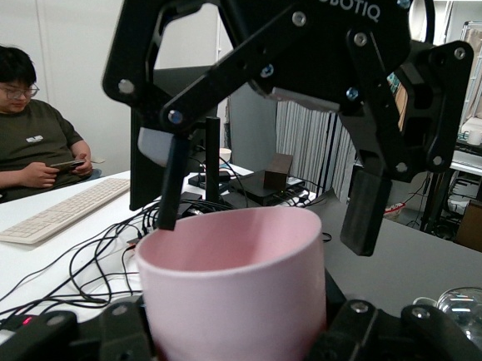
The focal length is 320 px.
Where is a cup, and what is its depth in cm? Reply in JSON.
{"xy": [234, 283], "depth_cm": 8.8}
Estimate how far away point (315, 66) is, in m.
0.145
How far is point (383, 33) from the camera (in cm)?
15.0
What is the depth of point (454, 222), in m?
2.629
